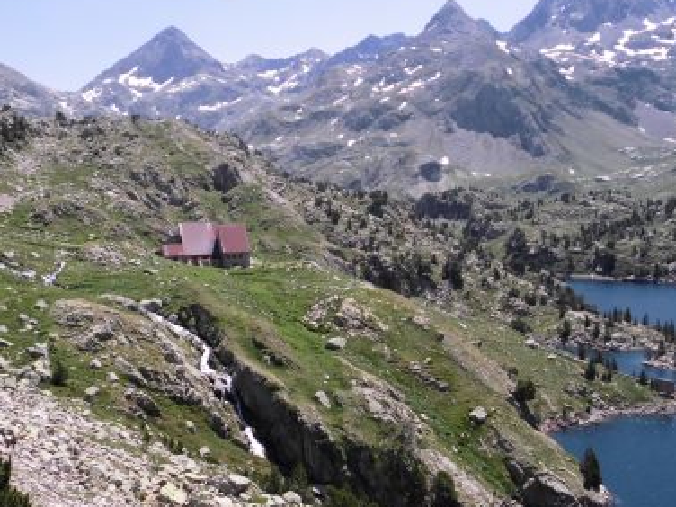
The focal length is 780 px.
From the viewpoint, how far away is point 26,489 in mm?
30626

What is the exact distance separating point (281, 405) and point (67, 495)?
110ft

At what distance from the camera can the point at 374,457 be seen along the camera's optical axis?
214 ft

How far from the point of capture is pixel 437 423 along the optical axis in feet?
249

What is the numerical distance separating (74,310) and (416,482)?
31.0 m

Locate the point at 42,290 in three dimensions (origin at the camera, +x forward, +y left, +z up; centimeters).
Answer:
(6353, 2399, -305)

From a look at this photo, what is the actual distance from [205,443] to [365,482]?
1678 cm

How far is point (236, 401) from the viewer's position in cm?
6575

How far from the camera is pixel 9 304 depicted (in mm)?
57419

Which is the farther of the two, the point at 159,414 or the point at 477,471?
the point at 477,471

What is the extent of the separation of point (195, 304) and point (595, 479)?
43488 millimetres

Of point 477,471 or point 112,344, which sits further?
point 477,471

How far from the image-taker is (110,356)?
55.0m

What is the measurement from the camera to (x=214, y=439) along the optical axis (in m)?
56.0

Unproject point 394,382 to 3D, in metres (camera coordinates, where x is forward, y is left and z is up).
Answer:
(78.28, -5.68, -12.97)

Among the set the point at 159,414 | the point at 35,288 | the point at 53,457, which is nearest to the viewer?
the point at 53,457

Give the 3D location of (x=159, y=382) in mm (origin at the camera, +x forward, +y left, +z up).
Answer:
(56422, 12960, -9356)

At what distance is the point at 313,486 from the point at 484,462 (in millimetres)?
20345

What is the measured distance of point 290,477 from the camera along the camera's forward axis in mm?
60239

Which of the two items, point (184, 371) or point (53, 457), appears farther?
point (184, 371)

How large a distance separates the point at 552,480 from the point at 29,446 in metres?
54.3

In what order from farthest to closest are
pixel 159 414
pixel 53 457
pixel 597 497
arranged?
pixel 597 497, pixel 159 414, pixel 53 457

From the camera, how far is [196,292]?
249 ft
